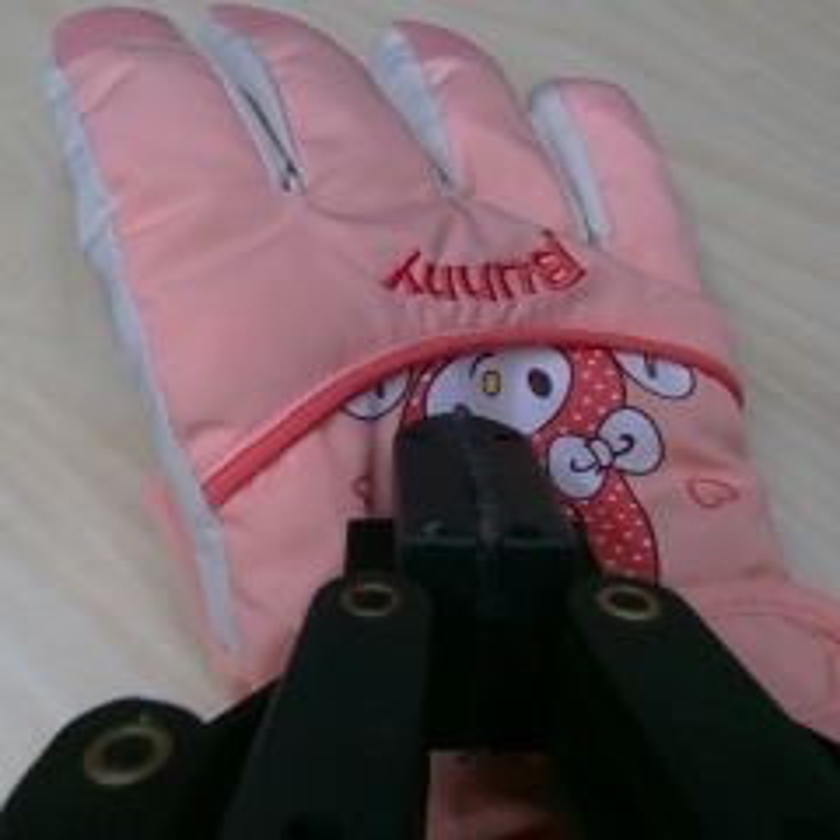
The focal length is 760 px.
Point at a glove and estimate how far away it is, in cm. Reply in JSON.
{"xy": [390, 246], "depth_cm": 11.9}
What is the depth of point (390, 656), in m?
0.064
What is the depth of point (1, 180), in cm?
17.0
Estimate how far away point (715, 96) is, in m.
0.177
